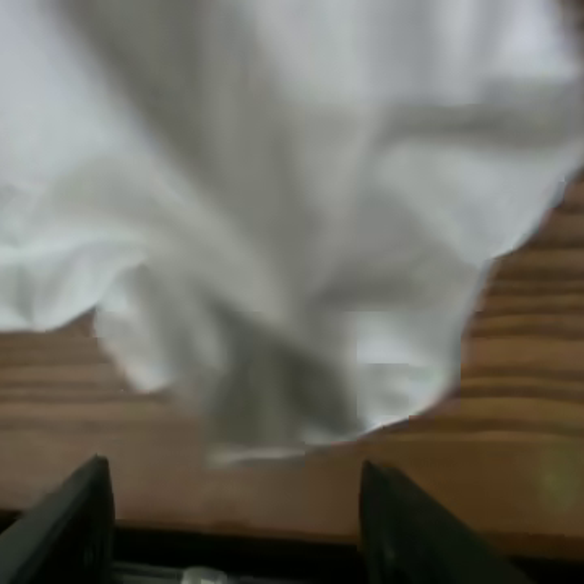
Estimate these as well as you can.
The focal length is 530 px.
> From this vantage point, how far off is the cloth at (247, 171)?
around 127 mm
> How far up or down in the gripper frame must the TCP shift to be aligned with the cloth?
up by 44 mm
